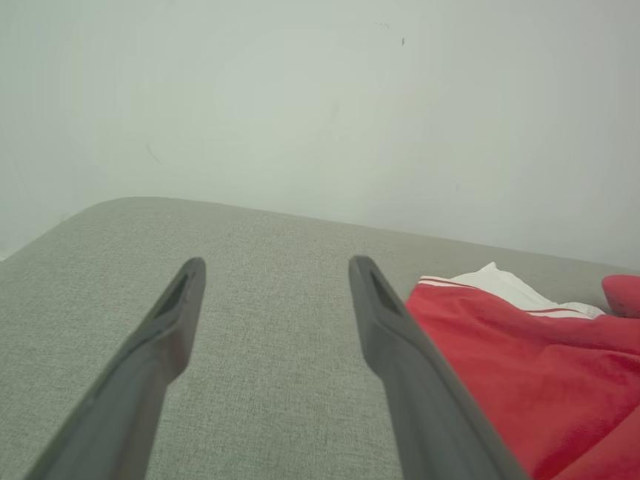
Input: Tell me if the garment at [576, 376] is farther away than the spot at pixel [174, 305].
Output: yes
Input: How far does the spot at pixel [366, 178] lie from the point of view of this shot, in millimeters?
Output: 658 mm
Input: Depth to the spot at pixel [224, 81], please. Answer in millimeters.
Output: 588 mm
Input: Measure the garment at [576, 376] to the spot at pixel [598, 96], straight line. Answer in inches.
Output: 21.0 in
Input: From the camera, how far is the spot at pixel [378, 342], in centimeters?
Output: 8.5 cm
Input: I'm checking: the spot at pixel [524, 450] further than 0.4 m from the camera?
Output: no
